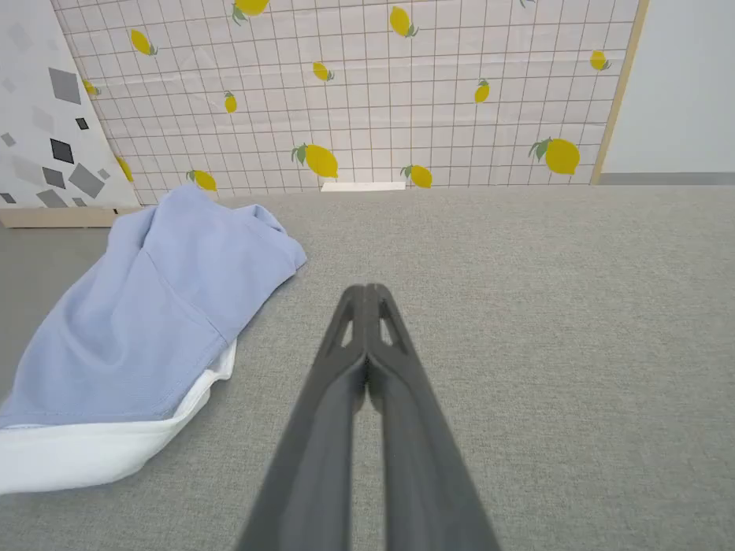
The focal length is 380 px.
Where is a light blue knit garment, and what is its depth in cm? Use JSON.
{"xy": [147, 323], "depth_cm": 24.2}
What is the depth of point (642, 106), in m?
0.984
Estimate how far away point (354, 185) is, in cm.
102.0
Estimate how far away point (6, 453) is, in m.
0.194
